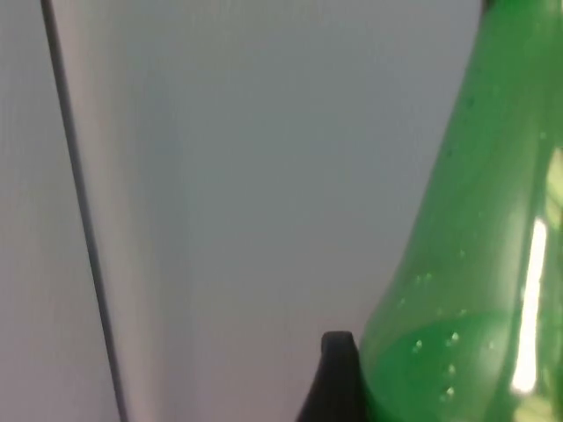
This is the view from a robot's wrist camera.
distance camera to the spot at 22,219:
6.5 inches.
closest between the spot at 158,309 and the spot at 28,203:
The spot at 28,203.
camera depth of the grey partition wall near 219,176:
8.0 inches.
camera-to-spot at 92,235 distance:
7.1 inches.
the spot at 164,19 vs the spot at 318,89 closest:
The spot at 164,19.
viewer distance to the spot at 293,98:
8.4 inches.
